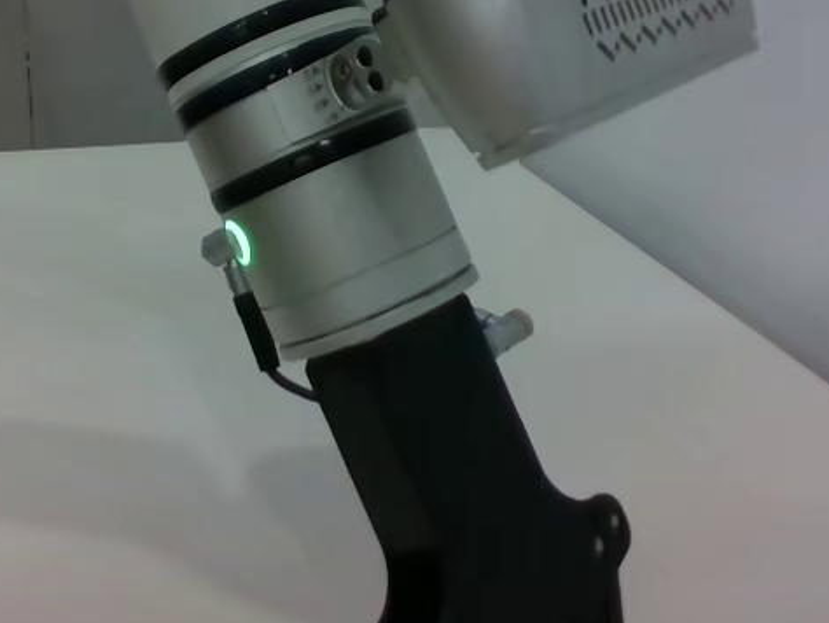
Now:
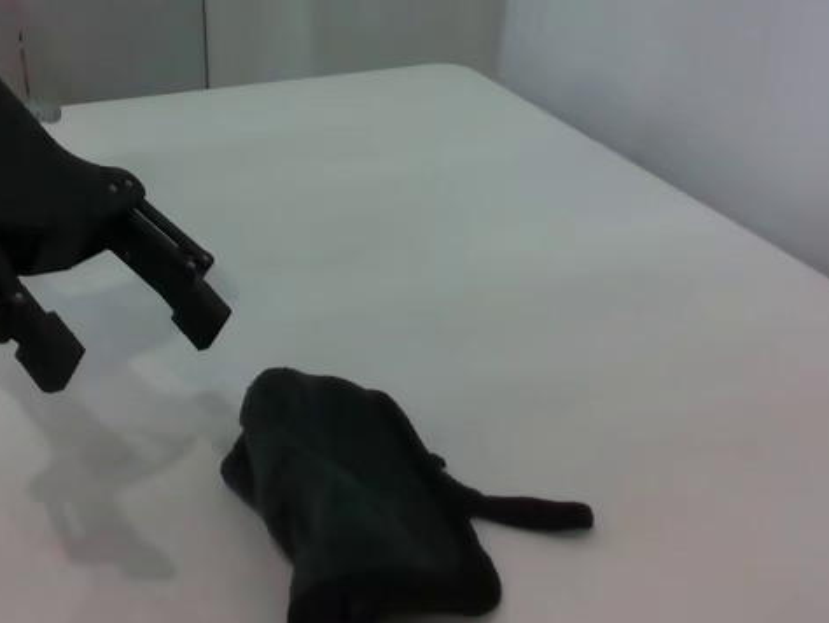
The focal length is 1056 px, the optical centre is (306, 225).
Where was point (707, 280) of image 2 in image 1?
[695, 379]
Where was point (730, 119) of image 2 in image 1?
[727, 209]
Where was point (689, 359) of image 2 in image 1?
[673, 465]
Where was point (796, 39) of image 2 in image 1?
[798, 135]
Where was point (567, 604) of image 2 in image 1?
out of view
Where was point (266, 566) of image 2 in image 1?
out of view
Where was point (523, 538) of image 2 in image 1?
out of view
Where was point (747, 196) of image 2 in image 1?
[741, 289]
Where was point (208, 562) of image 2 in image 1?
out of view
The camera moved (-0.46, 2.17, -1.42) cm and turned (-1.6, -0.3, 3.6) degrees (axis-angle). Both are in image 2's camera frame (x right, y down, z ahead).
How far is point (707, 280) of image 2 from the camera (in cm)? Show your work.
In image 1: (695, 379)
Lens distortion: small
Corrected for the turn = (695, 379) rotated by (1.6, 0.3, -3.6) degrees = (708, 324)
Shift in y = 324 − 280 = 44 px
Pixels from centre = 324 − 225 = 99 px
Depth = (focal length × move down − pixels from centre × move ahead) ÷ shift = (1056 × 2.17 − 99 × (-1.42)) ÷ 44 = (2291.52 − (-140.58)) ÷ 44 = 2432.1 ÷ 44 = 55.3 cm
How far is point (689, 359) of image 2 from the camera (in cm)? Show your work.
In image 1: (673, 465)
Lens distortion: small
Corrected for the turn = (673, 465) rotated by (1.6, 0.3, -3.6) degrees = (691, 411)
Shift in y = 411 − 359 = 52 px
Pixels from centre = 411 − 225 = 186 px
Depth = (focal length × move down − pixels from centre × move ahead) ÷ shift = (1056 × 2.17 − 186 × (-1.42)) ÷ 52 = (2291.52 − (-264.12)) ÷ 52 = 2555.64 ÷ 52 = 49.1 cm
